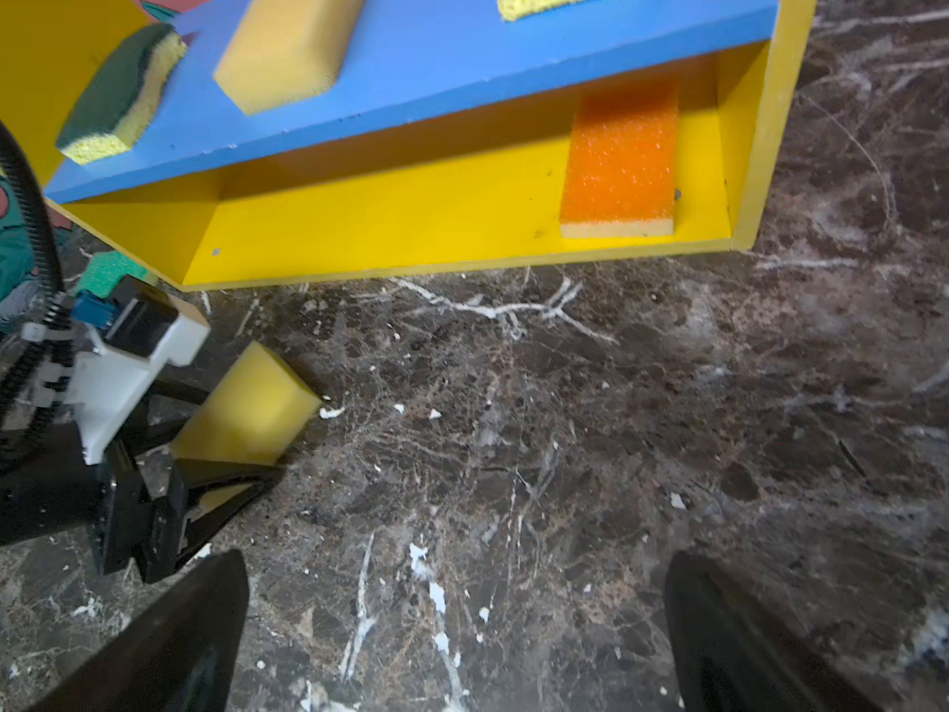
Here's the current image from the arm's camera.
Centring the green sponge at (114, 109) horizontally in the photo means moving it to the right.
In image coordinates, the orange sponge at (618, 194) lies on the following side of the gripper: right.
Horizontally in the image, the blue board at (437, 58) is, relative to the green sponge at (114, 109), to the right.
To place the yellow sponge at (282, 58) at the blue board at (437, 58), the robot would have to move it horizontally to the right in the image.
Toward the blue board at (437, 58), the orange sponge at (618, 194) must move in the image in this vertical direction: up.
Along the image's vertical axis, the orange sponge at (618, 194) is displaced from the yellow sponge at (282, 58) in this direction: down.
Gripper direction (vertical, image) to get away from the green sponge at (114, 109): down.
